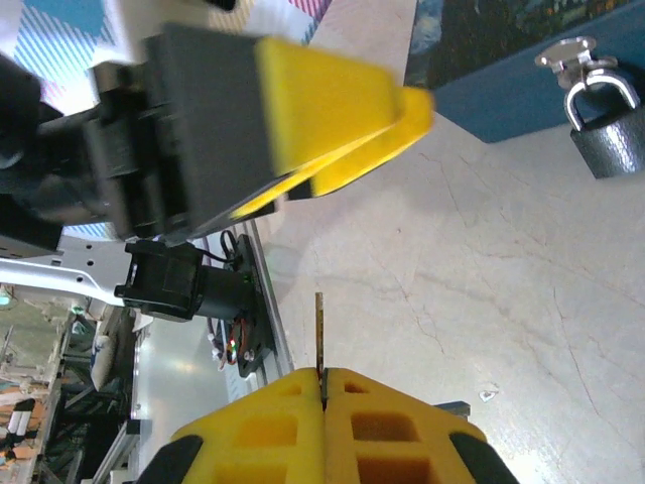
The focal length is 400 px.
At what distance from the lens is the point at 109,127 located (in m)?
0.13

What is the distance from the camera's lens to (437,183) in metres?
0.29

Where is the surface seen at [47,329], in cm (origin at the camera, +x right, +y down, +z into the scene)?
(-214.1, 68.1, 311.1)

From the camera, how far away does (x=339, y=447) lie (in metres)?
0.06

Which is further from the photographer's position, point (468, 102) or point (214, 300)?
point (214, 300)

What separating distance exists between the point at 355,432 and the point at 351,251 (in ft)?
0.96

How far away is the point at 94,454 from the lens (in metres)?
2.79

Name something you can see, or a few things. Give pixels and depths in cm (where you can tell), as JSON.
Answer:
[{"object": "padlock", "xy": [610, 146], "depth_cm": 18.0}, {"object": "key", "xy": [319, 338]}]

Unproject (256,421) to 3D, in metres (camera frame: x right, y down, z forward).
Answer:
(-0.011, 0.032, 0.071)

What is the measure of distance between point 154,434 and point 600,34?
2.626 ft

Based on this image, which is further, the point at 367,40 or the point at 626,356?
the point at 367,40

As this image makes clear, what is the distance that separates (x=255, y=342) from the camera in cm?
44.5

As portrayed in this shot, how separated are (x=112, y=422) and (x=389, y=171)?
11.206 feet

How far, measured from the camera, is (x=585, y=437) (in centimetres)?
17.9

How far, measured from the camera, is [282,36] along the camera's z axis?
62.4 centimetres

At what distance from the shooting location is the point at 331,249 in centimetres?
38.7

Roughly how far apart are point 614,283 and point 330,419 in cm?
18.1

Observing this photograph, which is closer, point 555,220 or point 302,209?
point 555,220
